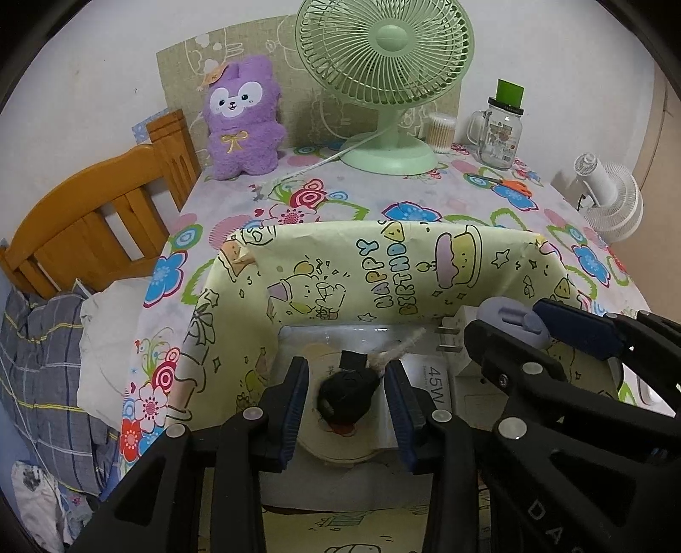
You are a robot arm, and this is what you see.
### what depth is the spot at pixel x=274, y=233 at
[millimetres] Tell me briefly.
I'd say 129 millimeters.

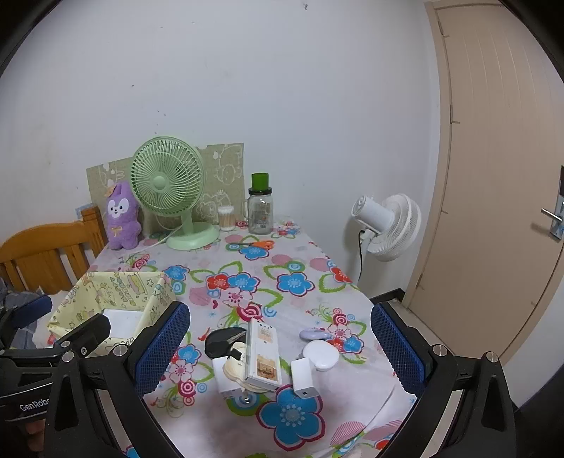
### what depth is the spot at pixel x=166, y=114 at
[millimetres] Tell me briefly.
I'd say 543 millimeters.

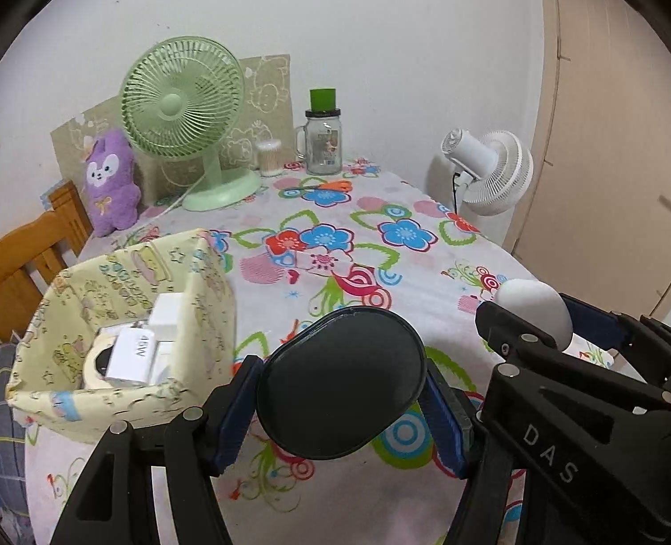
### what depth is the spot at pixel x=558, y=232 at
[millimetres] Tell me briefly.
I'd say 911 millimeters.

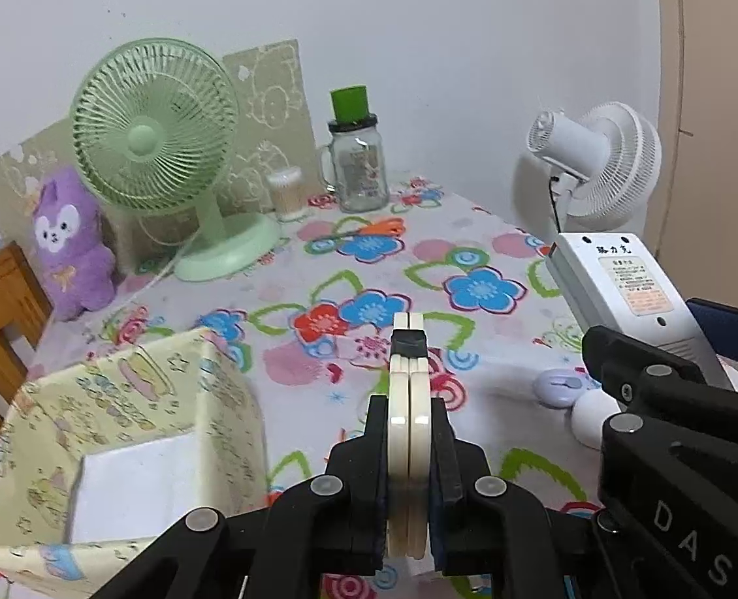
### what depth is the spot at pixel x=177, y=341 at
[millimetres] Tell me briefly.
I'd say 250 millimeters.

